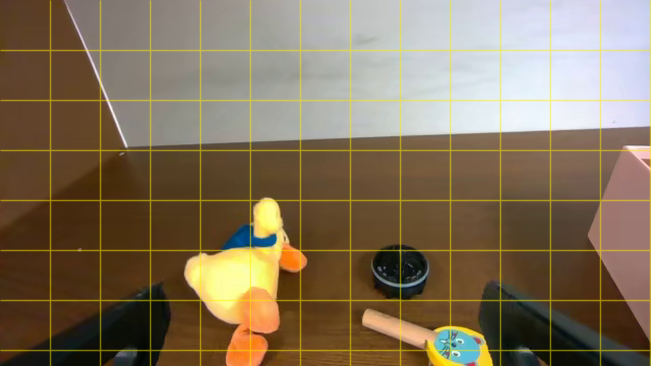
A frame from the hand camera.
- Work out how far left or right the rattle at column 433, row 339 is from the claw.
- right 79mm
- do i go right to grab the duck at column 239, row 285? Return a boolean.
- false
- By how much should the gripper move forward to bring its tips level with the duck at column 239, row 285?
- around 132mm
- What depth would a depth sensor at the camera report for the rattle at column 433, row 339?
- around 245mm
